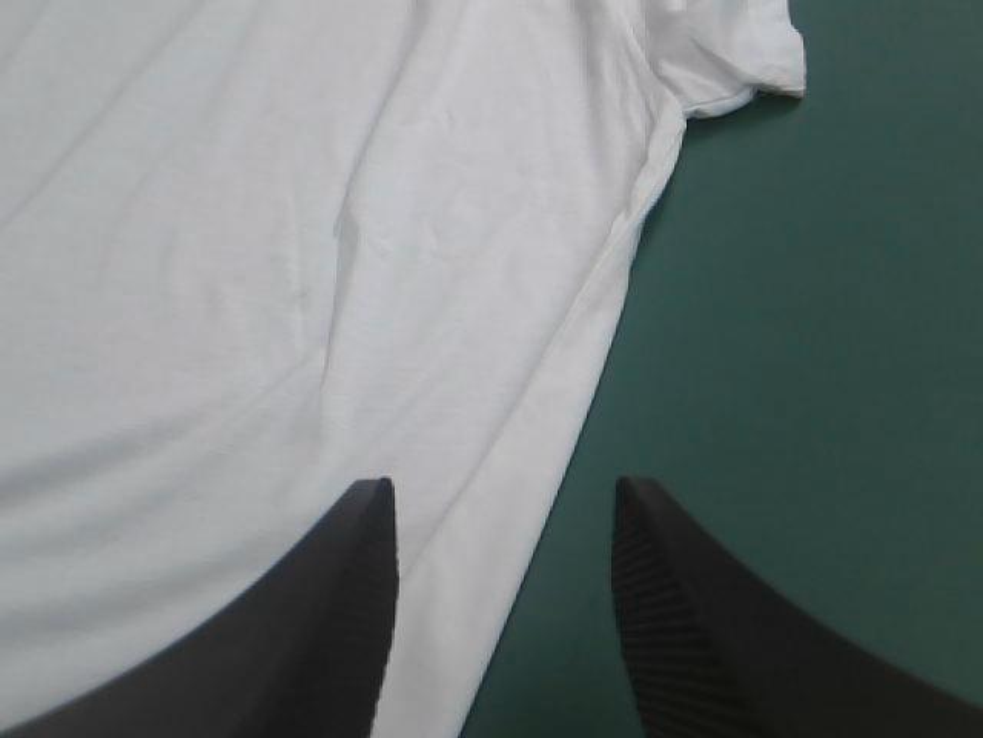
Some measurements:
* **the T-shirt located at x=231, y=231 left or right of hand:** left
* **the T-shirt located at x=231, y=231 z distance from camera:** 0.35 m
